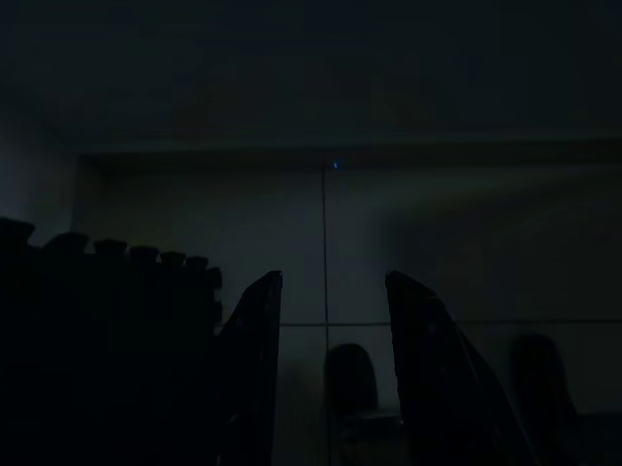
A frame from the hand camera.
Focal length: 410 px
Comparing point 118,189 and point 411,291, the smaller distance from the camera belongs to point 411,291.
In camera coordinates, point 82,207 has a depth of 26 inches.
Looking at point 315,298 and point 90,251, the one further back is point 315,298.
